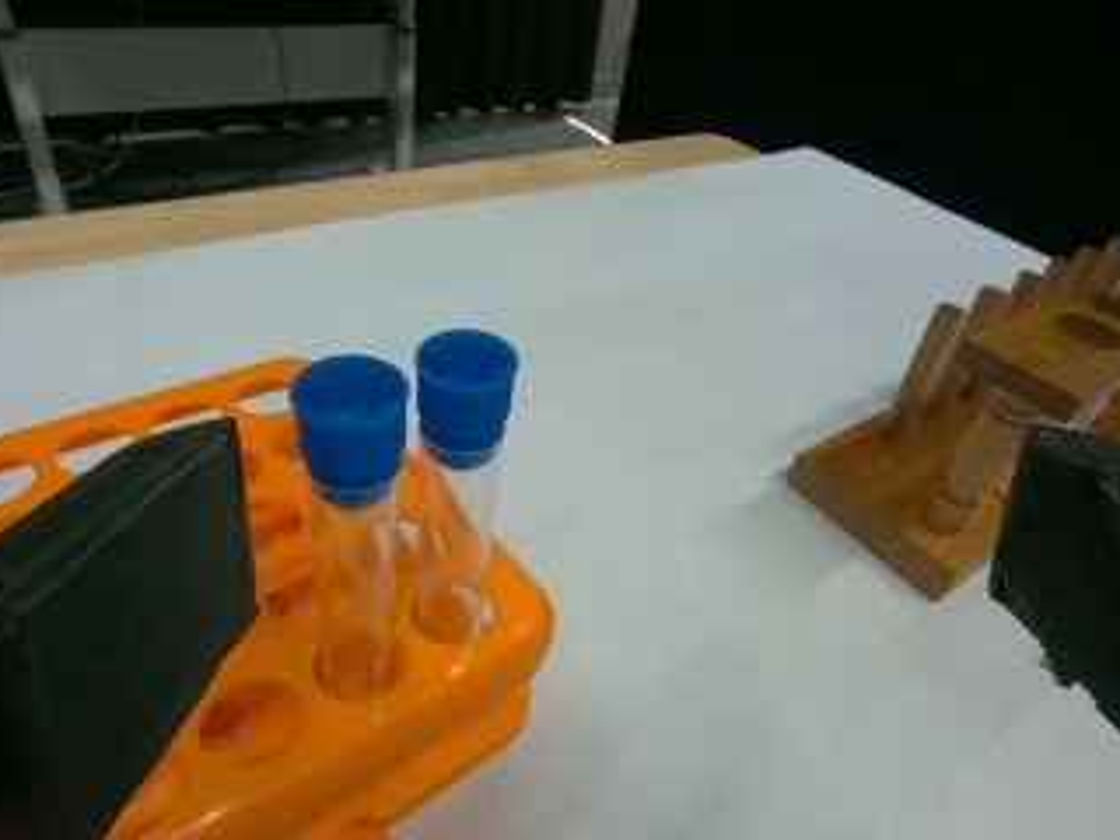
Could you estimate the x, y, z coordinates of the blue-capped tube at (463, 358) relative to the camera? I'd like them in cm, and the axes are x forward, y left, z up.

12.5, 1.4, 1.0

